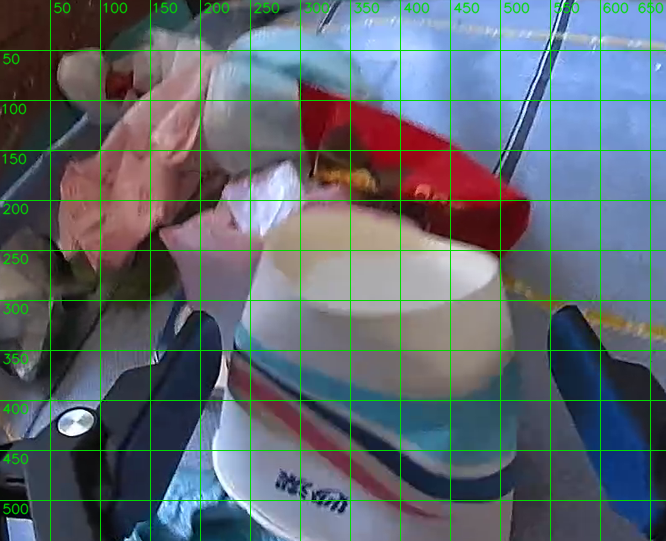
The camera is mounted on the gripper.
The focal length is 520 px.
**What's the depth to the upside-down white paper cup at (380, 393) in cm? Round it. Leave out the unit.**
10

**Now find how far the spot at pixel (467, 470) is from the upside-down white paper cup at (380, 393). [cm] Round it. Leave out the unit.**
3

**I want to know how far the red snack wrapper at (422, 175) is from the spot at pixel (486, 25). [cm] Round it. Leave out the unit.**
17

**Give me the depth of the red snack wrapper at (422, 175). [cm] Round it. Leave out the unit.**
15

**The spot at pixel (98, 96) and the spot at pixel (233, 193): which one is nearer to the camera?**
spot at pixel (233, 193)

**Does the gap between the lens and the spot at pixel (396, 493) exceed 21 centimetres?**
no

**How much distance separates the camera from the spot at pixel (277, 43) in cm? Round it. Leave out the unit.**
20

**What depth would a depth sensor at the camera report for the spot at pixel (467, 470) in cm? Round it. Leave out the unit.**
10

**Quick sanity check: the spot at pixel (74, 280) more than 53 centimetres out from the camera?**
no

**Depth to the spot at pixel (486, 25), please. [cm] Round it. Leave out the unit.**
26

